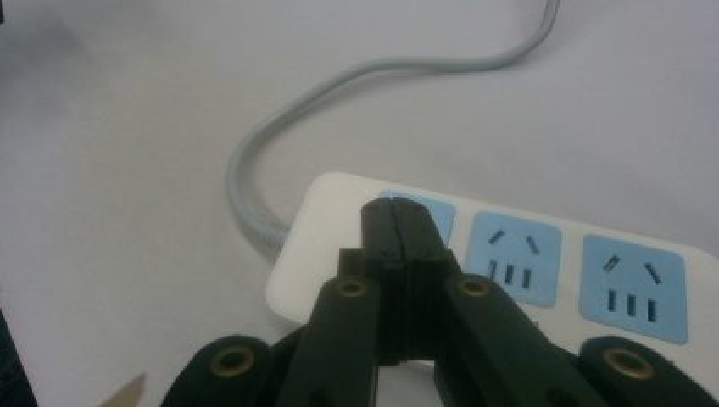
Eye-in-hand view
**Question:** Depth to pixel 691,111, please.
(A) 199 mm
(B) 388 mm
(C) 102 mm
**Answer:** (A) 199 mm

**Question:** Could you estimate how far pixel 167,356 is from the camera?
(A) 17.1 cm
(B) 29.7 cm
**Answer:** (A) 17.1 cm

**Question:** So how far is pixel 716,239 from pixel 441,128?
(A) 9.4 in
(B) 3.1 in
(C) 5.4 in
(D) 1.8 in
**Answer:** (C) 5.4 in

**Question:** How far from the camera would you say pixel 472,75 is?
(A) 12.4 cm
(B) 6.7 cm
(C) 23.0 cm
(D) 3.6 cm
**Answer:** (C) 23.0 cm

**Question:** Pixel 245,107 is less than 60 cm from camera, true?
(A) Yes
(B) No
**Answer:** (A) Yes

